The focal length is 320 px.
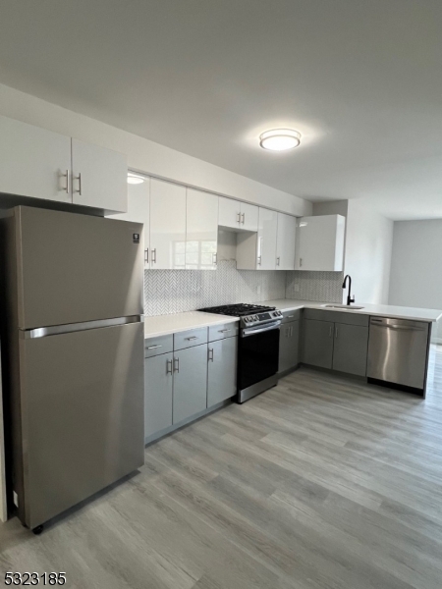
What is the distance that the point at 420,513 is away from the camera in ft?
6.54

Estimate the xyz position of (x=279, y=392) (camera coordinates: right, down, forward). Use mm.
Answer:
(696, 1163, 3857)

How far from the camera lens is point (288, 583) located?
1535mm

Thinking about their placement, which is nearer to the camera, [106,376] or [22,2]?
[22,2]

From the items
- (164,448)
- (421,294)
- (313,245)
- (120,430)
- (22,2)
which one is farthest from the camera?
(421,294)

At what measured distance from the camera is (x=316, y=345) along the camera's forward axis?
14.9 ft

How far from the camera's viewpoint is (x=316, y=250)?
4.76m

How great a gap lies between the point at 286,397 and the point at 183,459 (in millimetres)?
1616

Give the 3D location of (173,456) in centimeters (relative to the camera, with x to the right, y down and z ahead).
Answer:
(-37, 126, 251)

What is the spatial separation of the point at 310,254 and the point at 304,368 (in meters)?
1.69

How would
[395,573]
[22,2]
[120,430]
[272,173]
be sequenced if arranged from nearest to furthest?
[22,2], [395,573], [120,430], [272,173]

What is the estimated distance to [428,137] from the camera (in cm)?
254

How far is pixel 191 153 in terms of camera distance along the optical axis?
10.0ft

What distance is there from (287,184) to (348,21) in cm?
273

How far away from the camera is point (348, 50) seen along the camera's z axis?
5.13ft

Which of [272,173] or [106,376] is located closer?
[106,376]

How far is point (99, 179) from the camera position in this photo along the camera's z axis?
2.16m

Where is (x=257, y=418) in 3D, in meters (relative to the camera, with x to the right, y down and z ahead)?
(0.36, 1.21, 3.17)

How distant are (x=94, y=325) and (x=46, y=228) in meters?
0.60

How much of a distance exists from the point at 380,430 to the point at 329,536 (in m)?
1.48

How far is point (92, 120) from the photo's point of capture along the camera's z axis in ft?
7.77

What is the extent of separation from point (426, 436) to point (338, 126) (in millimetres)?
2751

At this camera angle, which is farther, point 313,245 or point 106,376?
point 313,245
